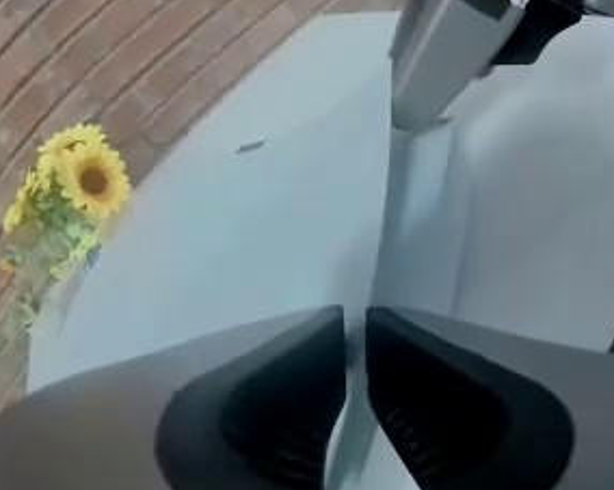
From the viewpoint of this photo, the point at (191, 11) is 44 centimeters away.
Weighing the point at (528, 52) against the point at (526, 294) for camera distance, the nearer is the point at (528, 52).
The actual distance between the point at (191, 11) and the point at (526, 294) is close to 58 centimeters.
